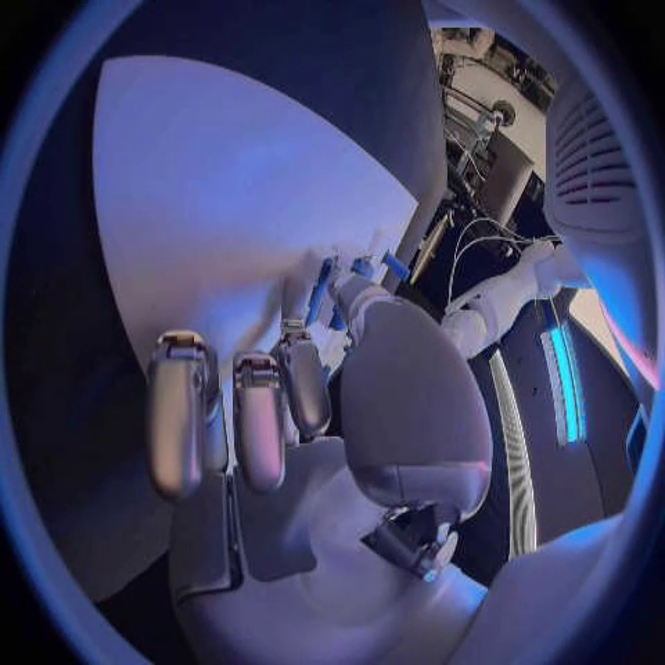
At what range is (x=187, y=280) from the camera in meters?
0.06

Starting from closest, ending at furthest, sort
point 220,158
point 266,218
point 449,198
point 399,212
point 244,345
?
point 220,158
point 266,218
point 244,345
point 399,212
point 449,198

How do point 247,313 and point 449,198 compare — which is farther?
point 449,198

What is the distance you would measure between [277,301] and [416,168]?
0.735 ft

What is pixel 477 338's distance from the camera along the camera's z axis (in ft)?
1.00

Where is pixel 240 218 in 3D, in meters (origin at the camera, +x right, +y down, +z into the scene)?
(-0.038, -0.039, 0.069)

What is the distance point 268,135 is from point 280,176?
1.8 centimetres

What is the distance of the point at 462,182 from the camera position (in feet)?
1.59

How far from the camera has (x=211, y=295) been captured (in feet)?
0.25

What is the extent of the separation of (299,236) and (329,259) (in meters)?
0.03

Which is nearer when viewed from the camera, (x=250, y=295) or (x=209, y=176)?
(x=209, y=176)

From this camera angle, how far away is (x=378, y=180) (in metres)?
0.14

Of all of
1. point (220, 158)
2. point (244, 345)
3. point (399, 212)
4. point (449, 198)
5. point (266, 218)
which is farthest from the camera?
point (449, 198)

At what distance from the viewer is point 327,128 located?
0.07 meters

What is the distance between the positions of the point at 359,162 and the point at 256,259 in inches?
3.49

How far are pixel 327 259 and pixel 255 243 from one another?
0.05 m

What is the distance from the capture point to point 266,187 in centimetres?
7.1

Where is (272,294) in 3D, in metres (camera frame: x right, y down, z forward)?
(-0.035, -0.019, 0.115)

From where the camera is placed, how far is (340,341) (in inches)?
13.06

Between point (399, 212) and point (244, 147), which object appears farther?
point (399, 212)

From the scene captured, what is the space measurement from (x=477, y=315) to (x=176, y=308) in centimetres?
44.8

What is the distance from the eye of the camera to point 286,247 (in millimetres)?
102

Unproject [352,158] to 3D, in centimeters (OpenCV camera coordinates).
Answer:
(1.6, -9.0, 10.1)
